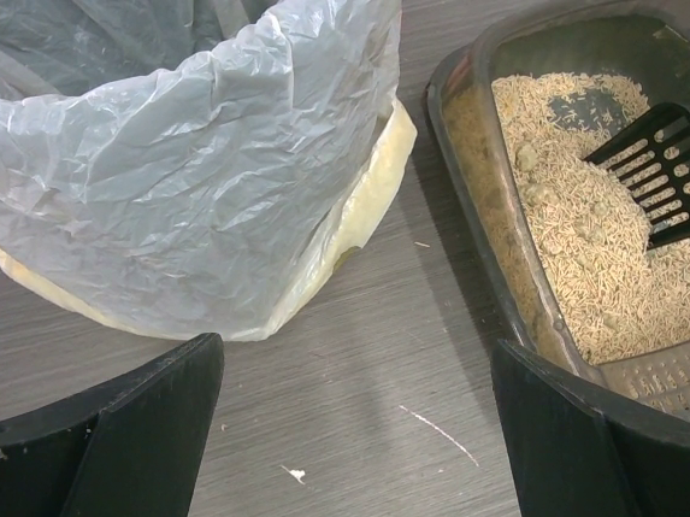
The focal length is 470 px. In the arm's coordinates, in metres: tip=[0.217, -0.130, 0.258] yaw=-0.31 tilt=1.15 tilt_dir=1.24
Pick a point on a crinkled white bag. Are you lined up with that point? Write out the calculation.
Crinkled white bag: pixel (184, 201)
Where the gripper would land if it went straight down: (338, 391)
Offset right in the picture: about -0.059 m
Offset up in the picture: about 0.048 m
Picture right, in the arm's axes = (cos(yaw), sin(yaw)) = (cos(-0.31), sin(-0.31)) = (0.952, -0.305)
Picture up, in the arm's axes = (-sin(yaw), cos(yaw)) = (0.305, 0.952)
Move = offset right * picture right + offset up * picture up = -0.059 * (0.952, -0.305) + 0.048 * (0.305, 0.952) = (-0.042, 0.064) m
Target = tip + move = (0.217, -0.130) + (-0.042, 0.064) = (0.175, -0.066) m
Distance to move = sqrt((-0.042)^2 + 0.064^2) = 0.077 m
Lined up (within 0.02 m)? 0.077 >= 0.02, so no
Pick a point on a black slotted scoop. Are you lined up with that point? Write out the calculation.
Black slotted scoop: pixel (671, 165)
Where the gripper would land if it went straight down: (338, 391)
Offset right in the picture: about 0.251 m
Offset up in the picture: about 0.168 m
Picture right, in the arm's axes = (cos(yaw), sin(yaw)) = (cos(-0.31), sin(-0.31)) = (0.952, -0.305)
Picture up, in the arm's axes = (-sin(yaw), cos(yaw)) = (0.305, 0.952)
Move = offset right * picture right + offset up * picture up = 0.251 * (0.952, -0.305) + 0.168 * (0.305, 0.952) = (0.290, 0.083) m
Target = tip + move = (0.217, -0.130) + (0.290, 0.083) = (0.507, -0.047) m
Distance to move = sqrt(0.290^2 + 0.083^2) = 0.302 m
Lined up (within 0.02 m)? 0.302 >= 0.02, so no
